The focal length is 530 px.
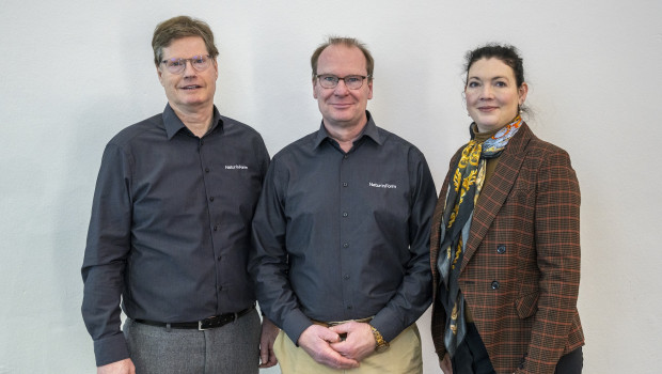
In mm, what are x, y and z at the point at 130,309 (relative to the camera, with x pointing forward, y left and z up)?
(1967, 747, -456)

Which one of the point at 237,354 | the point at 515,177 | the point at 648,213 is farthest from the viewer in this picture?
the point at 648,213

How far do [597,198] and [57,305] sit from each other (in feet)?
8.43

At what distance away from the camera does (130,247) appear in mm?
1986

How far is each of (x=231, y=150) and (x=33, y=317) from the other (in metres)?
1.30

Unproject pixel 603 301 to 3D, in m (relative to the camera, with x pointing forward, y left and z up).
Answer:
(2.45, -1.27, -0.53)

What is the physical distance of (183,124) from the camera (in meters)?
2.00

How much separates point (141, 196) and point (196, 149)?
0.27 metres

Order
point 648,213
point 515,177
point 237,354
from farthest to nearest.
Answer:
point 648,213
point 237,354
point 515,177

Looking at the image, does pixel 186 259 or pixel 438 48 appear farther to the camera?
pixel 438 48

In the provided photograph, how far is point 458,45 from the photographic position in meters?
2.50

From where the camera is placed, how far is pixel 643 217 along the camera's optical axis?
7.89ft

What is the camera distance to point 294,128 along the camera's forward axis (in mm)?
2598

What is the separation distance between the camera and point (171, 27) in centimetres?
199

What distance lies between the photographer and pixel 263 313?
6.67ft

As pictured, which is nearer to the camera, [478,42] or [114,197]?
[114,197]

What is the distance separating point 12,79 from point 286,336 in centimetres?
170

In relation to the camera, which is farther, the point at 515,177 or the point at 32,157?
the point at 32,157

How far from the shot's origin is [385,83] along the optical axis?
8.38ft

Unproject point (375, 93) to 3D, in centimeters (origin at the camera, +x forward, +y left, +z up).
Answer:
(257, -22, 46)

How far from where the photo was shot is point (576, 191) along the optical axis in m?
1.61

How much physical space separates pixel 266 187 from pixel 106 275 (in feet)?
2.15

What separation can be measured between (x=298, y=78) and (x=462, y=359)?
1487 mm
